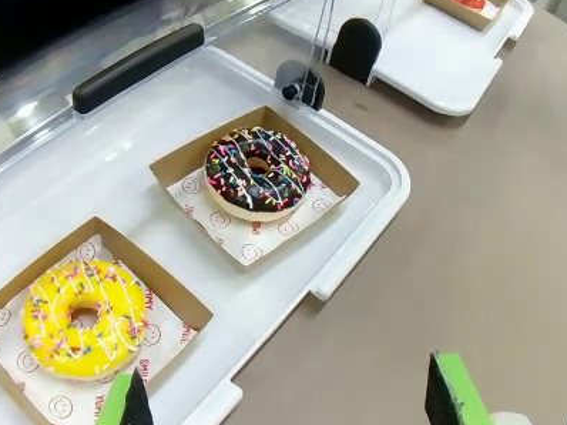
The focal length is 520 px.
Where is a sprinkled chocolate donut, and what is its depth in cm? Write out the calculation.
Position in the image: (258, 173)
Opposite edges: (205, 173), (309, 173)
Size in the image = 309 - 205 = 104 px
Physical size ≈ 9.2 cm
Depth = focal length × physical size / size in the image = 520 × 9.2 / 104 = 46.0 cm
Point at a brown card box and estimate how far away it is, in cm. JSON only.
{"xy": [164, 285], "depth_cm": 38.4}
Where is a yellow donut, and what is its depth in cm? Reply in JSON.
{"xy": [71, 351], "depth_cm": 33.0}
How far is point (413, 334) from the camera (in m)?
0.422
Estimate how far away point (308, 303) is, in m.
0.424
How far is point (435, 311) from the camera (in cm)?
43.8
